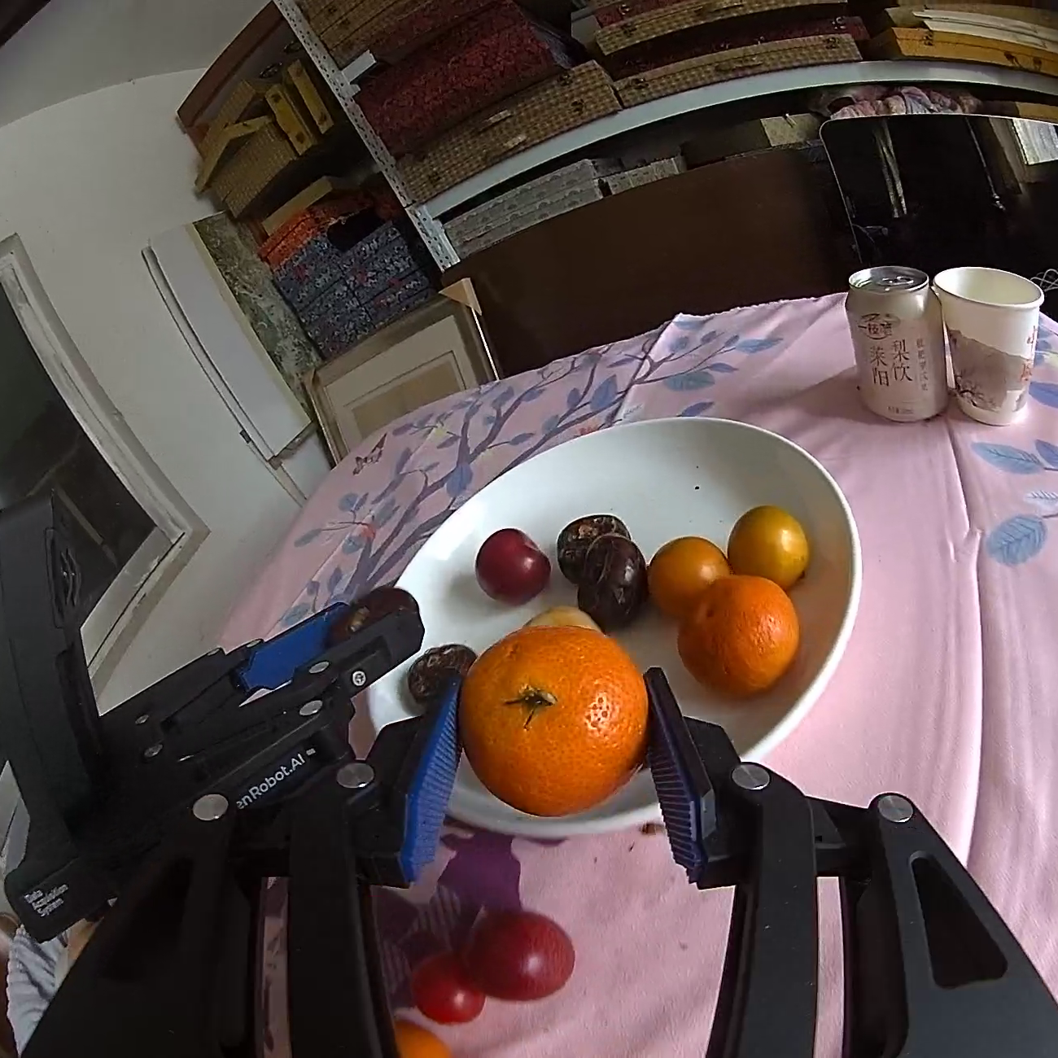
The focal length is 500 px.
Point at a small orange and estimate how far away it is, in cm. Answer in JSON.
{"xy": [739, 637], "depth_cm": 16.4}
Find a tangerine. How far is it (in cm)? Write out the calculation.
Pixel: (684, 567)
Edge pixels: (653, 599), (713, 544)
Size in pixels = √((713 - 653)² + (599 - 544)²) = 81 px
Real size ≈ 3.5 cm
Distance from the camera = focal length × real size / size in pixels = 500 × 3.5 / 81 = 21.6 cm
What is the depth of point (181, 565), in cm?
107.3
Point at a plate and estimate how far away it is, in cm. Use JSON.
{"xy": [666, 475], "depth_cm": 30.6}
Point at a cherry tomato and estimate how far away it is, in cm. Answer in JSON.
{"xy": [518, 953], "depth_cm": 12.4}
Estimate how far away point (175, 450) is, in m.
1.053
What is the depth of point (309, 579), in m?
0.450
